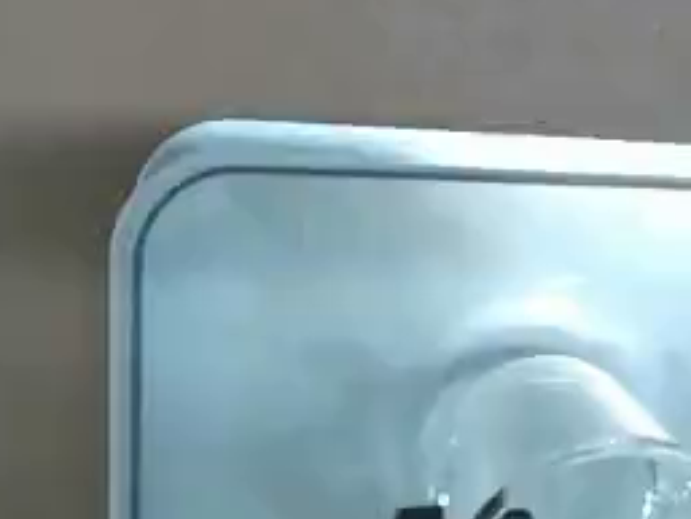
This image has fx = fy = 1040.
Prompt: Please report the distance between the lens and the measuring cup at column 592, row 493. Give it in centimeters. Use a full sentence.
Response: The camera sees the measuring cup at column 592, row 493 at a depth of 20.0 cm.

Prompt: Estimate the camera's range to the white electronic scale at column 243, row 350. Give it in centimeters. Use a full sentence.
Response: Relative to the camera, the white electronic scale at column 243, row 350 sits at a depth of 21.8 cm.

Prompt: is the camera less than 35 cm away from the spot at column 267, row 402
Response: yes

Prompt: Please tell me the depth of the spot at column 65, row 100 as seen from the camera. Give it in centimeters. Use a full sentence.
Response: The range from the camera to the spot at column 65, row 100 is 24.6 cm.

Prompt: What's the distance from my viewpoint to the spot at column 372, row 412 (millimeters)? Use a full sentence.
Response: Measured from the camera, the spot at column 372, row 412 is 219 mm away.

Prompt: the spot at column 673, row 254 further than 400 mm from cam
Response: no

